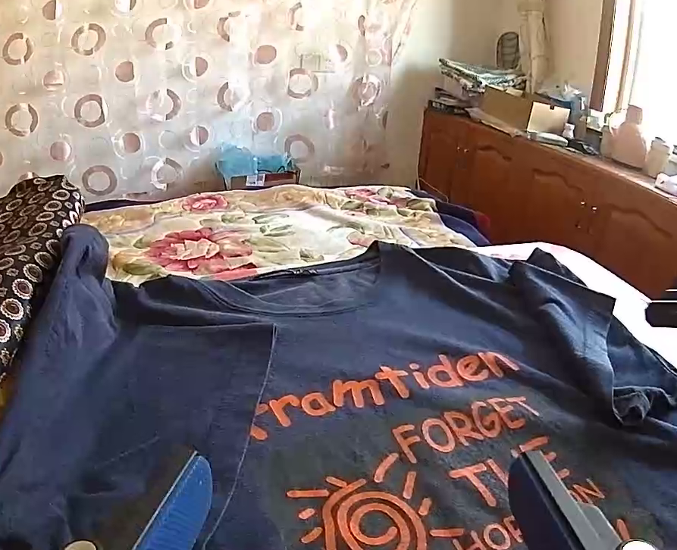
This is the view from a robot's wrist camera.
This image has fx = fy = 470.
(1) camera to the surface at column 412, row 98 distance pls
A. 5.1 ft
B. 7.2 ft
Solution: B
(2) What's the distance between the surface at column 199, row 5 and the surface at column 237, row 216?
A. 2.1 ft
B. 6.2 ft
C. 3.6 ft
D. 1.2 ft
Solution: C
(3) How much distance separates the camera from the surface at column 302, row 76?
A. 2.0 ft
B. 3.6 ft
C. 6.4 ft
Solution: C
